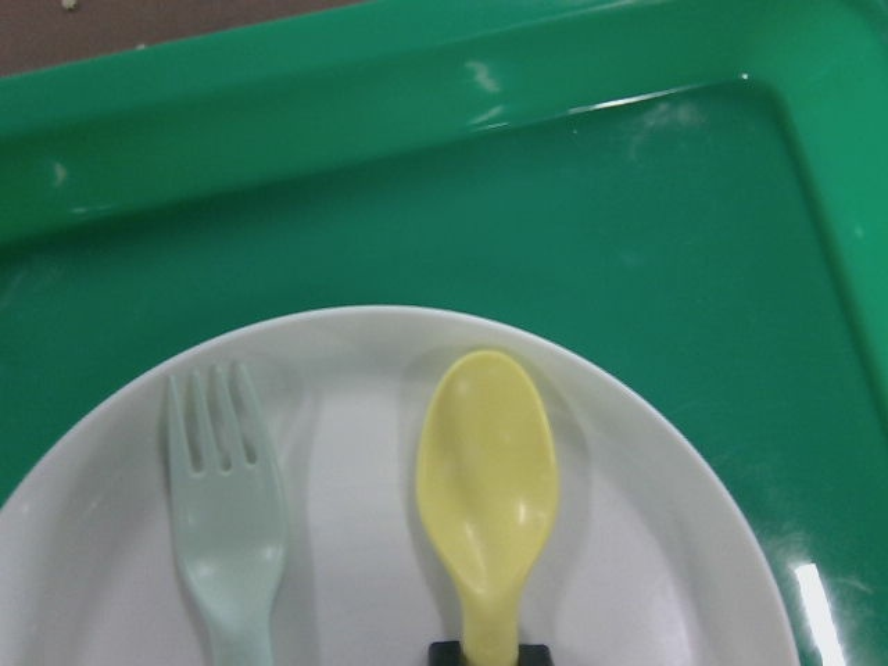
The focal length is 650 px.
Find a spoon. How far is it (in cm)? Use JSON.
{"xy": [486, 461], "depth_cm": 14.9}
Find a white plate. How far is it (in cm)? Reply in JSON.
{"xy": [652, 575], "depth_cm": 15.7}
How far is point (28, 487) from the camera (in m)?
0.135
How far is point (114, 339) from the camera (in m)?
0.159
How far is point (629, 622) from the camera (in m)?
0.155
